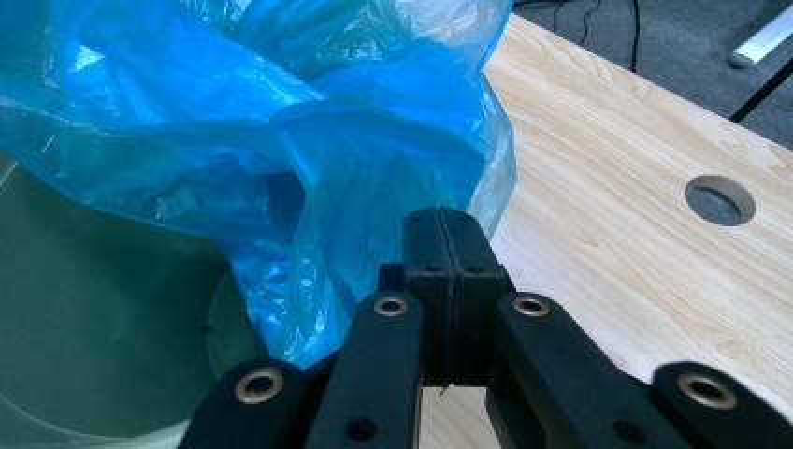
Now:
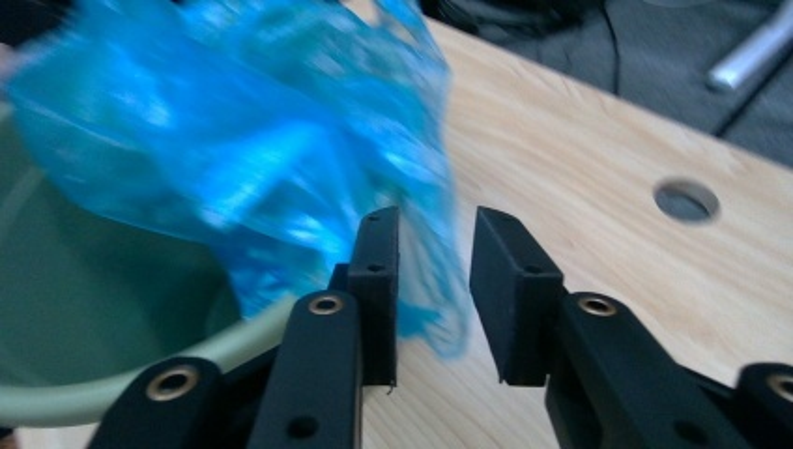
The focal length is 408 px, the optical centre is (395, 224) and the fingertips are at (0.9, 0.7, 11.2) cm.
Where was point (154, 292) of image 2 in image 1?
[146, 285]
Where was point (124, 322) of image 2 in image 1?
[114, 319]
